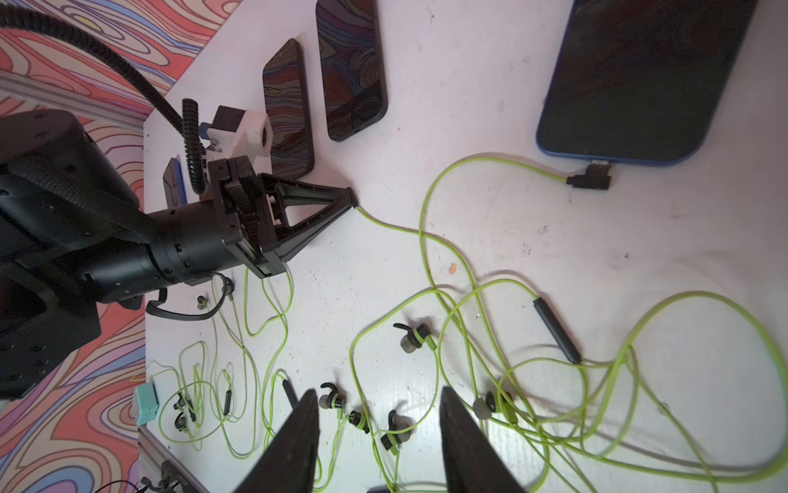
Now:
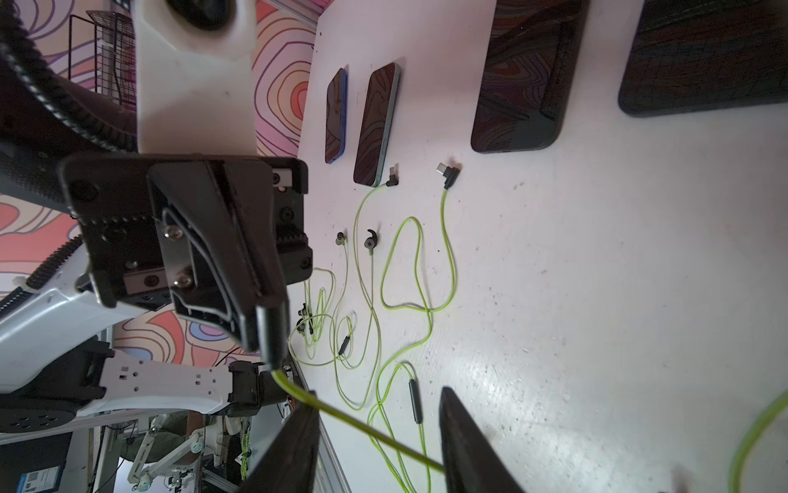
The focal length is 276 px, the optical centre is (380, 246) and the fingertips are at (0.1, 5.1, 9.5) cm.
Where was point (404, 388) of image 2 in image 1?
[281, 394]
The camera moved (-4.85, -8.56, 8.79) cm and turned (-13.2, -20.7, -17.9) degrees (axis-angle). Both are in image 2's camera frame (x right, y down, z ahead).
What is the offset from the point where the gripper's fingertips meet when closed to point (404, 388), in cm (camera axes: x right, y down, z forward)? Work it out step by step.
Match in image 1: (281, 394)
Lens distortion: small
Without the rotation = (281, 394) rotated by (13.2, 20.7, 17.9) degrees = (362, 296)
Parallax in y = 296 − 388 = -92 px
Pixels from centre = 296 − 246 = 50 px
Depth = (focal length × move down − pixels from centre × move ahead) / parallax = (276 × (-8.56) − 50 × 8.79) / (-92) = (-2362.56 − 439.5) / (-92) = -2802.06 / (-92) = 30.5 cm
Right of the camera ≈ 2.6 cm
Down from the camera ≈ 14.6 cm
From the fingertips = (right, down, depth) − fingertips = (2.6, 14.6, 30.5) − (0.1, 5.1, 9.5) = (2.5, 9.5, 21.0) cm
Would the fingertips close on that exact spot? no
